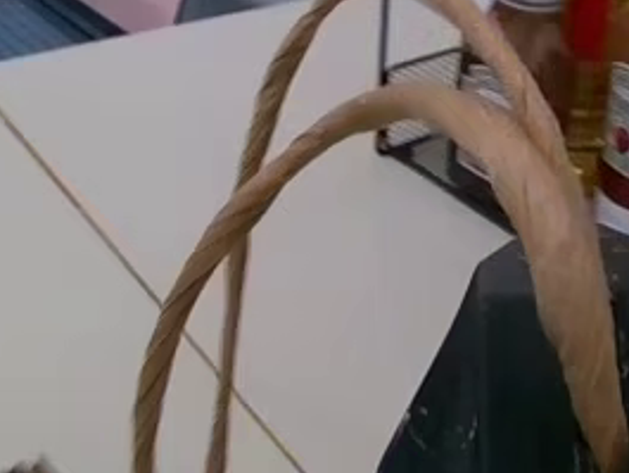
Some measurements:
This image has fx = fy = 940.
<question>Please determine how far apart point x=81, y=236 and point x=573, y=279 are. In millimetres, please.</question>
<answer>~540 millimetres</answer>
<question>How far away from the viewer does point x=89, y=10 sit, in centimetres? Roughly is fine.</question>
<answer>~119 centimetres</answer>
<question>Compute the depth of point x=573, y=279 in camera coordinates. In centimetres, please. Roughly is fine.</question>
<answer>~6 centimetres</answer>
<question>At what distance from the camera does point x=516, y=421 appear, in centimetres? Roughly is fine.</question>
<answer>~6 centimetres</answer>
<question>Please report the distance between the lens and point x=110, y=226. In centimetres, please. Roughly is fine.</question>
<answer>~59 centimetres</answer>
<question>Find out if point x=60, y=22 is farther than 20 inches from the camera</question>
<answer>yes</answer>
